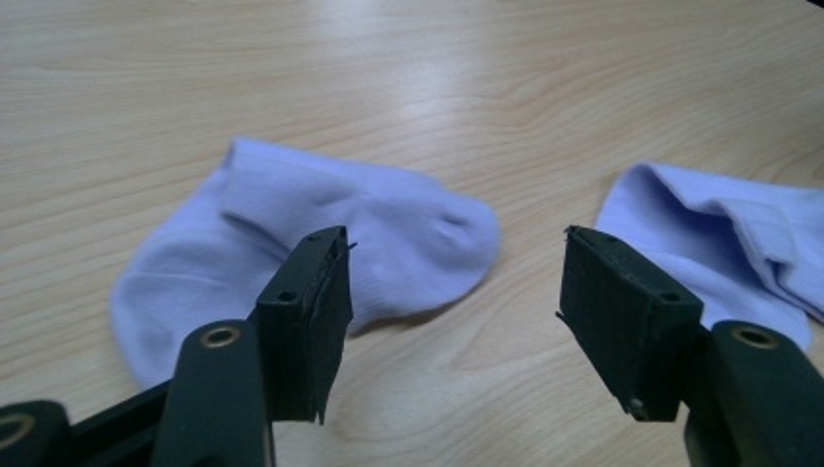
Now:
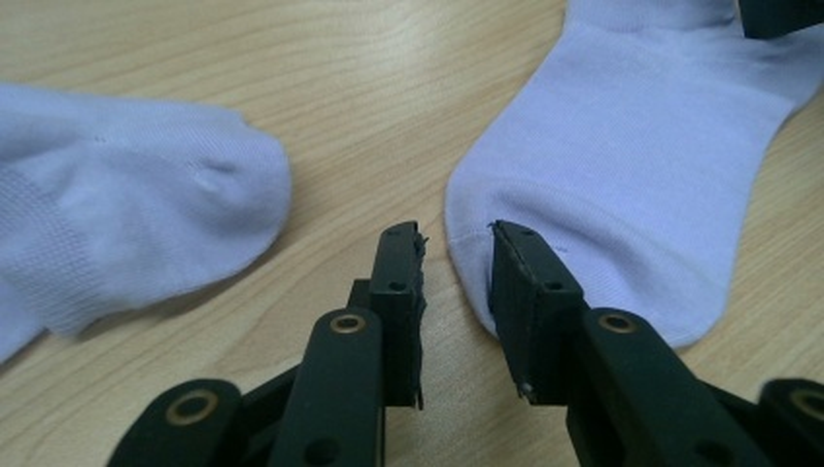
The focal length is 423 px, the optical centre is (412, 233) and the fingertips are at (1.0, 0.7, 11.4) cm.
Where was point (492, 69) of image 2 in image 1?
[610, 160]
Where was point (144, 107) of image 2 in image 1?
[386, 172]
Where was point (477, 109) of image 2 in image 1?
[604, 191]
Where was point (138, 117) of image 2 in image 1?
[386, 179]
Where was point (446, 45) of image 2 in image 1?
[572, 139]
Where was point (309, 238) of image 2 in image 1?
[502, 277]
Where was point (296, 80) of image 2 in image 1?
[466, 157]
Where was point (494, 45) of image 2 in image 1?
[610, 141]
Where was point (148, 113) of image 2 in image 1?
[391, 177]
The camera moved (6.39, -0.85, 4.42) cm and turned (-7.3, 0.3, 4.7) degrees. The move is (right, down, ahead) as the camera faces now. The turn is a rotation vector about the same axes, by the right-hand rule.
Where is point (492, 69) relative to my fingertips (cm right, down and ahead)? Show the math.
In image 1: (610, 160)
Lens distortion: small
Corrected for the turn = (610, 160) rotated by (7.3, -0.3, -4.7) degrees = (605, 87)
Shift in x = 605 - 492 = 113 px
Pixels from centre = 605 - 412 = 193 px
Depth = (focal length * move right - pixels from centre * move ahead) / shift = (423 * 6.39 - 193 * 4.42) / 113 = (2702.97 - 853.06) / 113 = 1849.91 / 113 = 16.4 cm
Right of the camera = (x - centre x) * depth / focal length = (492 - 412) * 16.4 / 423 = 3.1 cm
Down from the camera = (y - centre y) * depth / focal length = (69 - 233) * 16.4 / 423 = -6.4 cm
From the fingertips = (right, down, depth) - fingertips = (3.1, -6.4, 16.4) - (1.0, 0.7, 11.4) = (2.1, -7.1, 5.0) cm
Between the fingers? no
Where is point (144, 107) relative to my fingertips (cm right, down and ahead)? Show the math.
In image 1: (386, 172)
Lens distortion: small
Corrected for the turn = (386, 172) rotated by (7.3, -0.3, -4.7) degrees = (376, 118)
Shift in x = 376 - 144 = 232 px
Pixels from centre = 376 - 412 = -36 px
Depth = (focal length * move right - pixels from centre * move ahead) / shift = (423 * 6.39 - (-36) * 4.42) / 232 = (2702.97 - (-159.12)) / 232 = 2862.09 / 232 = 12.3 cm
Right of the camera = (x - centre x) * depth / focal length = (144 - 412) * 12.3 / 423 = -7.8 cm
Down from the camera = (y - centre y) * depth / focal length = (107 - 233) * 12.3 / 423 = -3.7 cm
From the fingertips = (right, down, depth) - fingertips = (-7.8, -3.7, 12.3) - (1.0, 0.7, 11.4) = (-8.8, -4.4, 0.9) cm
Between the fingers? no
